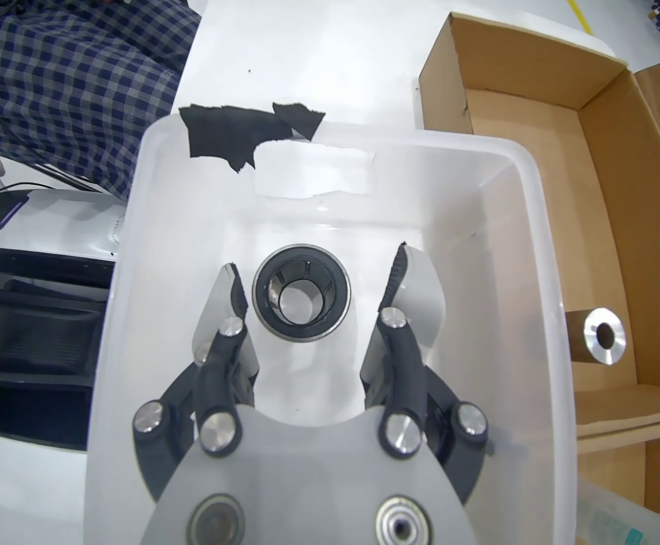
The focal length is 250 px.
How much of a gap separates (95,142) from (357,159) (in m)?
0.389

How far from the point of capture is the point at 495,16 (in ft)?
0.954

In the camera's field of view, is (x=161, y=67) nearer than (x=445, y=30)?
No

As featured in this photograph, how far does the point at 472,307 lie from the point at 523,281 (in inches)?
1.63

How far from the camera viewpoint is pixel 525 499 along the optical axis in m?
0.099

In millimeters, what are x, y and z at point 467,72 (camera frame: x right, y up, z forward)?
(149, 191, 234)

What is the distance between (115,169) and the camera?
1.100ft

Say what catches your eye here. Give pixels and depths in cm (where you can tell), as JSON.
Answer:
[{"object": "clear bin", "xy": [541, 258]}, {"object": "bushing", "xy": [263, 299], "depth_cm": 12.3}]

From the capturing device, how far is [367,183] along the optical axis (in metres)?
0.156

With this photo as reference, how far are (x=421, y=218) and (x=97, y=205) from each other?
21.94 inches

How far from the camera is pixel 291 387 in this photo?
0.579ft

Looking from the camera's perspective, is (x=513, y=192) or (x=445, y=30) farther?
(x=445, y=30)

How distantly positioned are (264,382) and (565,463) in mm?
168

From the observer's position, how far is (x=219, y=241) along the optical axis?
19.7 centimetres

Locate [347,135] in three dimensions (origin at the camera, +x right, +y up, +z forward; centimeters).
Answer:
(1.3, 6.2, 11.9)

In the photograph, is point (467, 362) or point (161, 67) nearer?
point (467, 362)

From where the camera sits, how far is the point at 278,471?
0.165 ft

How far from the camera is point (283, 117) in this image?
0.113 meters
